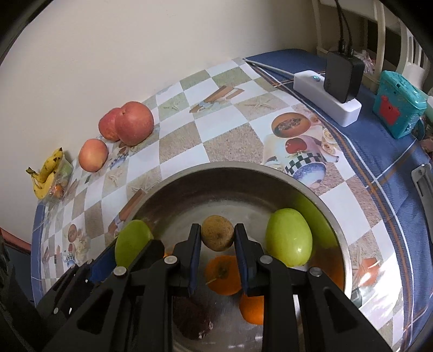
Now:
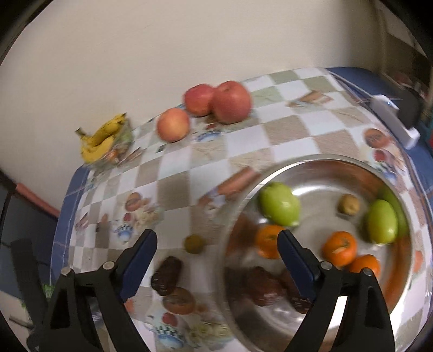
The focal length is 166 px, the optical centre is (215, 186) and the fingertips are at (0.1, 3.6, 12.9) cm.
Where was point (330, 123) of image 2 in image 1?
[231, 120]
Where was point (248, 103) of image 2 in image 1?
[148, 121]
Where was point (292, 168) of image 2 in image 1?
[162, 189]
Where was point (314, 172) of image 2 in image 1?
[194, 187]
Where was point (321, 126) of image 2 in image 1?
[218, 127]
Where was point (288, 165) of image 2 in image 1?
[161, 186]
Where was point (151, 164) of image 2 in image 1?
[81, 195]
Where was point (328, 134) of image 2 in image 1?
[224, 135]
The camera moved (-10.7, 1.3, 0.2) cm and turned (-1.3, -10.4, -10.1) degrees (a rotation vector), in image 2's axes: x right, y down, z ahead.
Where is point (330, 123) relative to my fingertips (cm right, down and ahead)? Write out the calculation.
In image 1: (231, 120)
Lens distortion: too large to triangulate
Estimated depth ≈ 20.1 cm
Right of the camera ≈ 18.0 cm
Down from the camera ≈ -9.8 cm
From the fingertips = (right, down, depth) − fingertips = (18.0, -9.8, 20.1) − (0.1, 3.6, 12.9) = (17.9, -13.4, 7.2) cm
Between the fingers? no
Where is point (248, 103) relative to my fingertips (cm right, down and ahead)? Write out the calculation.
In image 1: (148, 121)
Lens distortion: too large to triangulate
Estimated depth ≈ 25.6 cm
Right of the camera ≈ 5.6 cm
Down from the camera ≈ -14.1 cm
From the fingertips = (right, down, depth) − fingertips = (5.6, -14.1, 25.6) − (0.1, 3.6, 12.9) = (5.5, -17.7, 12.7) cm
Between the fingers? no
